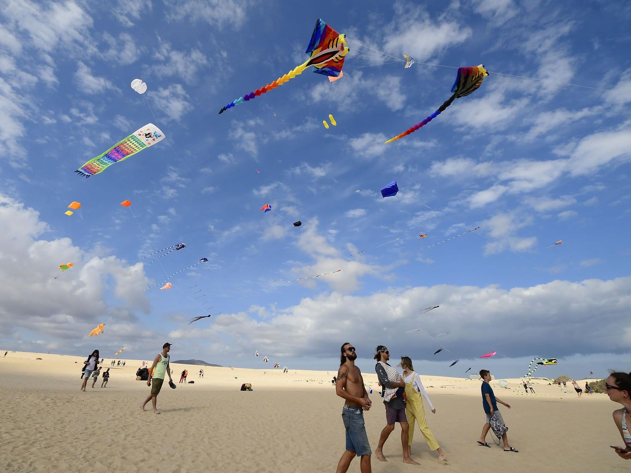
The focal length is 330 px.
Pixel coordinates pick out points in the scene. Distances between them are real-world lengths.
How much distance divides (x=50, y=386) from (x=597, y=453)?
27.8 m

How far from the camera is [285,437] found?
9.47 m

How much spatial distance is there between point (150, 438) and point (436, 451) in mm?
7022

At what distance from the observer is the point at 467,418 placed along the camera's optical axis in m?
14.1

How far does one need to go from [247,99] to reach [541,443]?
43.4ft

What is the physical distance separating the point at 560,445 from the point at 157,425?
11248mm

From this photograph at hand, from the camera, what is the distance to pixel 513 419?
1357cm

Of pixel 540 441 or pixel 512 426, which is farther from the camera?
pixel 512 426

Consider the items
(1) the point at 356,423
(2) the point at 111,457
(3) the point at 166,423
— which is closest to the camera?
(1) the point at 356,423

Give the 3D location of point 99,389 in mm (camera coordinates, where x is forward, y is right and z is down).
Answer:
(21031, -13437, 9508)

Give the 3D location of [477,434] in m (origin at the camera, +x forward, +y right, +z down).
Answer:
(10.26, 5.00, 6.10)

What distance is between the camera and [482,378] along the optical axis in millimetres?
8033

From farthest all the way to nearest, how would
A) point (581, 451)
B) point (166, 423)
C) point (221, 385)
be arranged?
point (221, 385) → point (166, 423) → point (581, 451)

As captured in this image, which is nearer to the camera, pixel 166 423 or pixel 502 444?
pixel 502 444

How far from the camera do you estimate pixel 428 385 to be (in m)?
49.2

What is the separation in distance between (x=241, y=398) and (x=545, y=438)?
50.0ft

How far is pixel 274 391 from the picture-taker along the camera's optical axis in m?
27.7

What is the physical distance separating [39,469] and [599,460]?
1133 cm

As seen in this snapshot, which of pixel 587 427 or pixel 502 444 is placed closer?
pixel 502 444

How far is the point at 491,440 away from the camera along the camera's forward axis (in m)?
9.22

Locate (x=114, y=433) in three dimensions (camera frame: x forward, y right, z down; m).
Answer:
(8.59, -5.11, 5.00)

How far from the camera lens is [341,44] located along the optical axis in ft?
33.2

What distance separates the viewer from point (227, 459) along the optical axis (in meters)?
7.07
